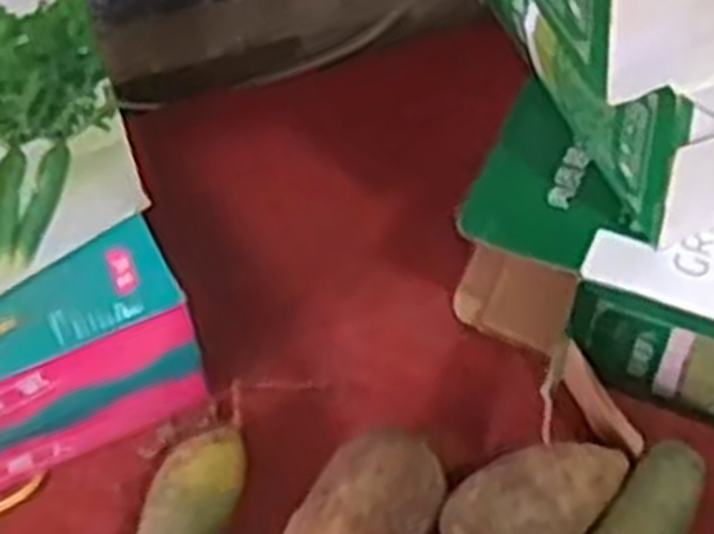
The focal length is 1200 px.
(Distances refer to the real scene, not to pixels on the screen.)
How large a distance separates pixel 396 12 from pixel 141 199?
1.211 feet

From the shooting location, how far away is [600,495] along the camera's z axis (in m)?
0.78

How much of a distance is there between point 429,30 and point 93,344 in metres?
0.45

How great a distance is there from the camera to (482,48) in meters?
1.06

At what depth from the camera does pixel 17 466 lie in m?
0.83

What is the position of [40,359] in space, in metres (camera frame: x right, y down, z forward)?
(-0.198, 0.058, 0.754)

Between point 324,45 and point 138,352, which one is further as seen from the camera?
point 324,45

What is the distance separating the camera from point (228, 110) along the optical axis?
102.4 centimetres

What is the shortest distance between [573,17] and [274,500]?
360 mm

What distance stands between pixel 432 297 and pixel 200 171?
0.23 metres

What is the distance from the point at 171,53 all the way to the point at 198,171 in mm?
104

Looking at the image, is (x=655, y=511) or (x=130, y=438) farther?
(x=130, y=438)

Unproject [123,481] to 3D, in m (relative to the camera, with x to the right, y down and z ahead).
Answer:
(-0.165, 0.152, 0.848)

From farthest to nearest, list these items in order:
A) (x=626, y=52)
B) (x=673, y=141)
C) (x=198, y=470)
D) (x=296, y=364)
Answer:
(x=296, y=364) → (x=198, y=470) → (x=673, y=141) → (x=626, y=52)

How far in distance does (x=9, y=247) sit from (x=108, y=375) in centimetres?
10.4

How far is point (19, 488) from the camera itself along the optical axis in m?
0.84

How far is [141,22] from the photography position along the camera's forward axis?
3.318 feet

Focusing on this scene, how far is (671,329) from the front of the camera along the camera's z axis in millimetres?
781

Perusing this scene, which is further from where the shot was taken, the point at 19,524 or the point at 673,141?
the point at 19,524

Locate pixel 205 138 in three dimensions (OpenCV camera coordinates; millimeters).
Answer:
(-127, -107, 1011)

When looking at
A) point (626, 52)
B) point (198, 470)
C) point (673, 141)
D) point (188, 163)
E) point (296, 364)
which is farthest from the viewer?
point (188, 163)

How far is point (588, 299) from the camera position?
30.78 inches

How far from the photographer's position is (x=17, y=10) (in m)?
0.62
